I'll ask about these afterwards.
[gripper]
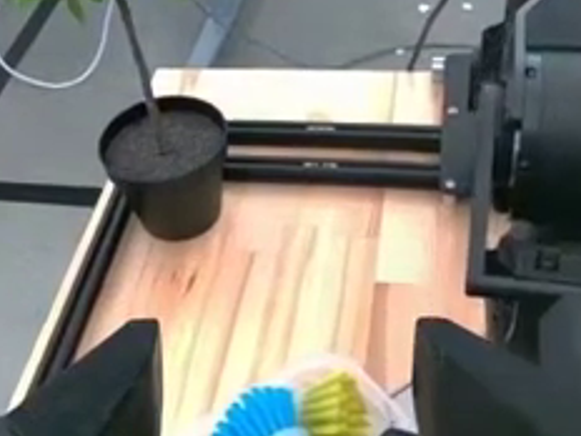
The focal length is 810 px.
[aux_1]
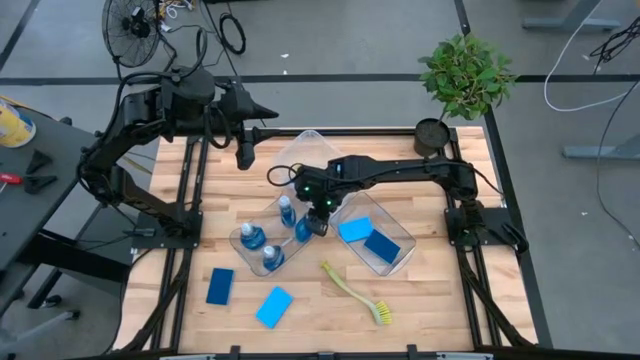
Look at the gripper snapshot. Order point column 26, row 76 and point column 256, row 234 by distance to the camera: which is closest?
Should be point column 256, row 234.

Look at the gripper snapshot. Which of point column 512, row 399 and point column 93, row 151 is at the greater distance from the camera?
Point column 93, row 151 lies farther out.

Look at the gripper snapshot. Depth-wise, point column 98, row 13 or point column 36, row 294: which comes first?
It looks like point column 36, row 294 is nearer.

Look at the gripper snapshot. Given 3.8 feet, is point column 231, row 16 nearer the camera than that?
no

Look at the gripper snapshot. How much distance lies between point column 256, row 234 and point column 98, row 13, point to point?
roughly 7 feet

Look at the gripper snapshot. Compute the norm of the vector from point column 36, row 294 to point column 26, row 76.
Somewhere around 3 feet.

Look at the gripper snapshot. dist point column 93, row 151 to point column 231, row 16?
It comes to 2 feet.

